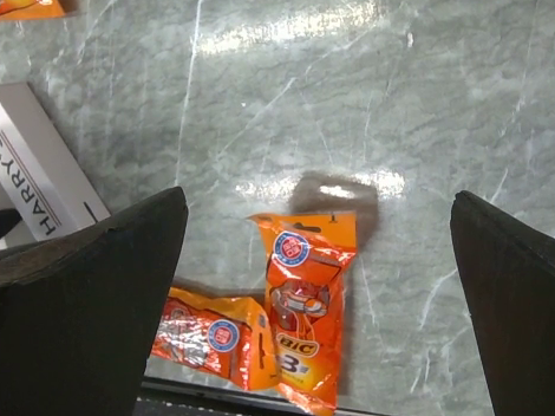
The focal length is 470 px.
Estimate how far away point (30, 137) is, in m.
0.392
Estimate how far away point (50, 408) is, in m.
0.081
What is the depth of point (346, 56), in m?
0.305
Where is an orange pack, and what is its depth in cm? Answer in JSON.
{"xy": [221, 337], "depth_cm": 36.3}
